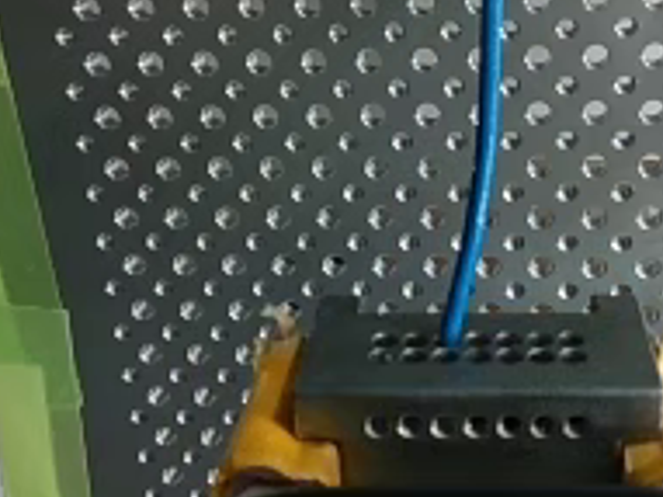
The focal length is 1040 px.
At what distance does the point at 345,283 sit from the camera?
1.340 feet

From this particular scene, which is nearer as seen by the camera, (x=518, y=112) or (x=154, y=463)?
(x=518, y=112)

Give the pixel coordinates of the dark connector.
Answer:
(480,384)

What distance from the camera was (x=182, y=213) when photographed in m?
0.410

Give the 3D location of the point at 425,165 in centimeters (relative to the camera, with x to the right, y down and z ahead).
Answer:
(3.4, -3.1, 38.2)

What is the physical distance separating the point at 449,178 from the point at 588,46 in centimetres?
7.0

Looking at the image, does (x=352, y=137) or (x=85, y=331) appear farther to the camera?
(x=85, y=331)

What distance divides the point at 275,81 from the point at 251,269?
77 mm

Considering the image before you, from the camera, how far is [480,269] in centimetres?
39.4

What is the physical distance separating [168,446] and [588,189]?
0.212 metres

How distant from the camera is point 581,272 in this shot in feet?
1.266

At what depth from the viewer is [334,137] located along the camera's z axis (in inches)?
15.14

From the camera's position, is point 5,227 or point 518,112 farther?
point 5,227

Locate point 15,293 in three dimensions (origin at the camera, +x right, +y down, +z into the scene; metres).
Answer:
(-0.126, 0.018, 0.441)

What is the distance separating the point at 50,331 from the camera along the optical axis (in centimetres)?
44.5

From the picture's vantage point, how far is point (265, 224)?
405mm

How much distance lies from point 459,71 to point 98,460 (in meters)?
0.235

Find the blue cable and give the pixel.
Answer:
(484, 123)

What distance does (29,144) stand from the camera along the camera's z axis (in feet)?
1.350
